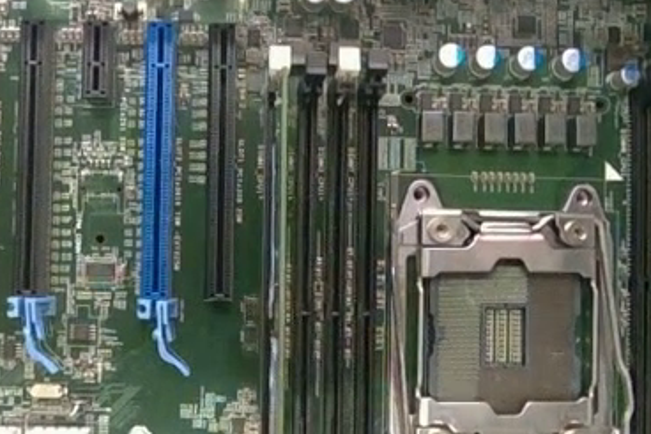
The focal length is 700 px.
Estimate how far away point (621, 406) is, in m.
0.233
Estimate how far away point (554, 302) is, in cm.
23.4
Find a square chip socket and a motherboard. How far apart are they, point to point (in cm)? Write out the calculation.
Square chip socket: pixel (510, 372), depth ~ 23.3 cm
Motherboard: pixel (336, 201), depth ~ 23.4 cm
Gap across the image ~ 8.2 cm
Depth gap = 23.4 - 23.3 = 0.1 cm
Straight-line distance = sqrt(gap across the image**2 + depth gap**2) = sqrt(8.2**2 + 0.1**2) = 8.2 cm
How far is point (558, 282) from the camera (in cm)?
23.4
